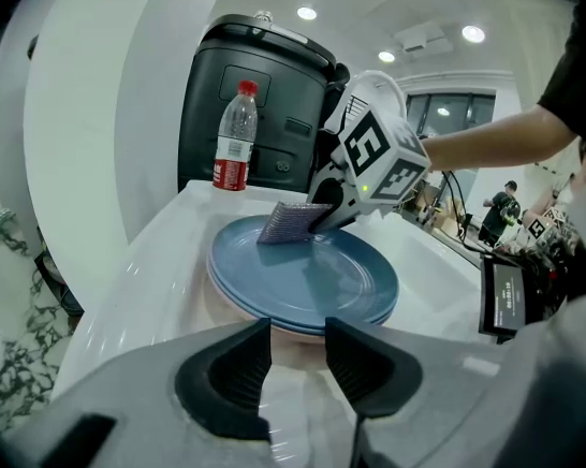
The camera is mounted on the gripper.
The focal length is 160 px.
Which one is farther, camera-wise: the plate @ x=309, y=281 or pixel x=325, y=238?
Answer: Pixel x=325, y=238.
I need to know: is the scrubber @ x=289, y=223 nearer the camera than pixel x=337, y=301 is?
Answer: No.
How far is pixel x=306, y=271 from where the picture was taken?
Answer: Approximately 21.9cm.
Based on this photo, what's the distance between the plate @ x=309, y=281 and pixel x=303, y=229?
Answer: Approximately 9.4cm.
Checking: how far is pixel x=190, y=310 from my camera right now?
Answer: Approximately 11.9cm.
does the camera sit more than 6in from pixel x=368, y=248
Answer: Yes.
